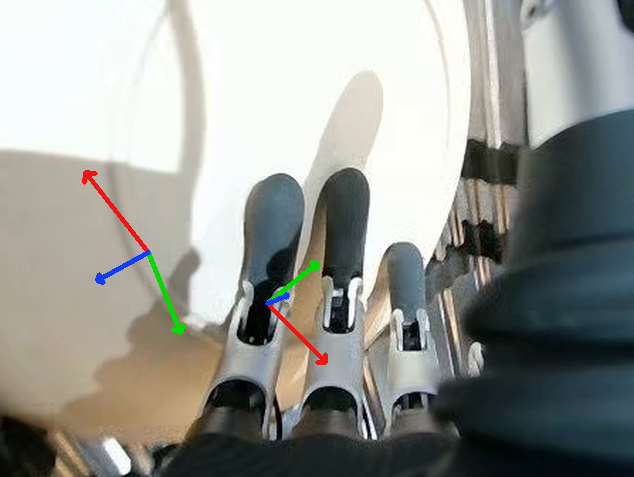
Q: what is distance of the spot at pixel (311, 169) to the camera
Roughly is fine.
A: 13 cm.
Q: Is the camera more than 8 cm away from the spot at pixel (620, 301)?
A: No.
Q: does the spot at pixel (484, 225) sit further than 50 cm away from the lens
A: No.
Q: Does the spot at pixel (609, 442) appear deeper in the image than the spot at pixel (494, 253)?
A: No.
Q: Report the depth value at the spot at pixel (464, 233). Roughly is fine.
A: 24 cm.
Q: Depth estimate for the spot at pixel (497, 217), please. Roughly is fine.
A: 22 cm.
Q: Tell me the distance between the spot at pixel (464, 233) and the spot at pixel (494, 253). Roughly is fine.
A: 2 cm.
